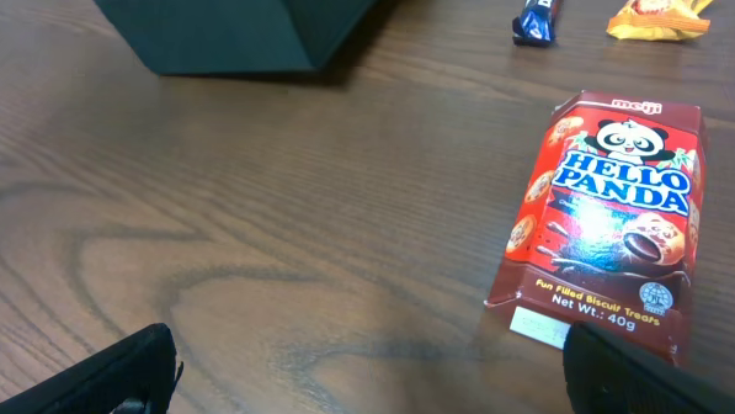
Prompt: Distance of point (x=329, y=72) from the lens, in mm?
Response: 348 mm

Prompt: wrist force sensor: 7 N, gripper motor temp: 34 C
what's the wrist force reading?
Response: The wrist force sensor reads 7 N.

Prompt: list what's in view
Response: Hello Panda box, blue wrapper, yellow-orange packet, dark green object, black gripper fingers, wood-grain surface

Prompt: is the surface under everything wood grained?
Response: Yes, it's a brown surface with visible wood grain.

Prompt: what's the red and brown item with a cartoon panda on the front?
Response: It's a box of Meiji Hello Panda biscuits.

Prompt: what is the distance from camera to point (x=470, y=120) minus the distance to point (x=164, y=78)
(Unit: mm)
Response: -96 mm

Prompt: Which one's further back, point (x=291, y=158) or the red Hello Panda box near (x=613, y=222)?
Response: point (x=291, y=158)

